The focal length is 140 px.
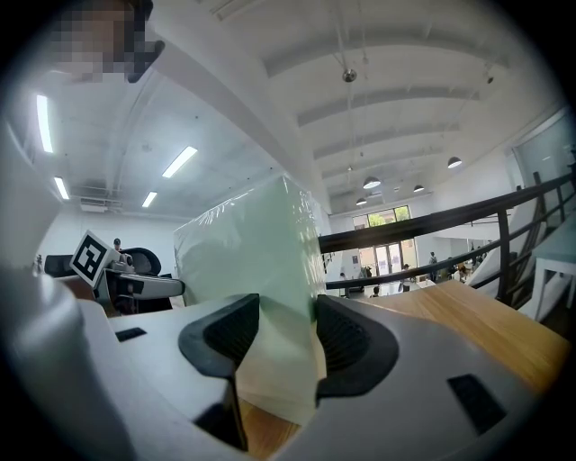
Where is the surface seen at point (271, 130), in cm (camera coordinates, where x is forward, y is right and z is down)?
(132.2, -16.3, -110.1)

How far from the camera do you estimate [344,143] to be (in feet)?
12.495

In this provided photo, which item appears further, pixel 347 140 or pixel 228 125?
pixel 347 140

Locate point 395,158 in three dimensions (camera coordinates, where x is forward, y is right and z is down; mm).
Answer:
(4181, 4343, -2768)

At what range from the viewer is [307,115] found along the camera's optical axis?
272.7cm

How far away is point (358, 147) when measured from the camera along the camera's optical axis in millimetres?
3774

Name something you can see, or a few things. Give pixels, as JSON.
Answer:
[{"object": "box", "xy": [247, 261]}]

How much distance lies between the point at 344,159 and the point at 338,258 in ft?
12.466

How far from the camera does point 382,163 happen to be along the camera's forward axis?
4.440m

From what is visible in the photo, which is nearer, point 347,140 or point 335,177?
point 347,140

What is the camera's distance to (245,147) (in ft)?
11.262

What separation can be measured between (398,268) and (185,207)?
11.366 meters

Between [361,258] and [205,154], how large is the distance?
8818 mm

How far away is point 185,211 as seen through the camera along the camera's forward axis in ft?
17.351

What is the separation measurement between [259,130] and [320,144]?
3324 mm

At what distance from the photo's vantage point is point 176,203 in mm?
4799

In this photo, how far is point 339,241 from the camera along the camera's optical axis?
597 mm

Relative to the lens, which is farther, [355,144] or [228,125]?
[355,144]
